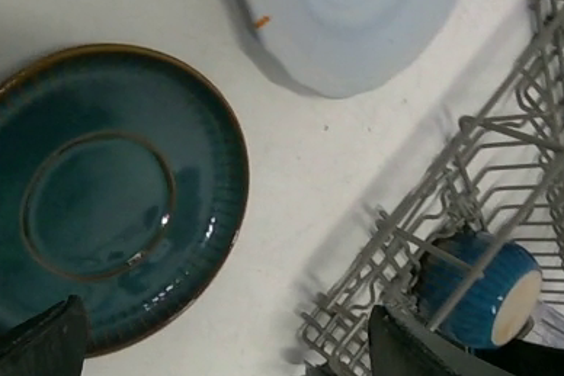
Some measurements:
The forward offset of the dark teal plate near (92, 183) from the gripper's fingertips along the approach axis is 88 millimetres.
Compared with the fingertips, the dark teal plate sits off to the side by 60 millimetres to the left.
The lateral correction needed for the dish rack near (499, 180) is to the right.
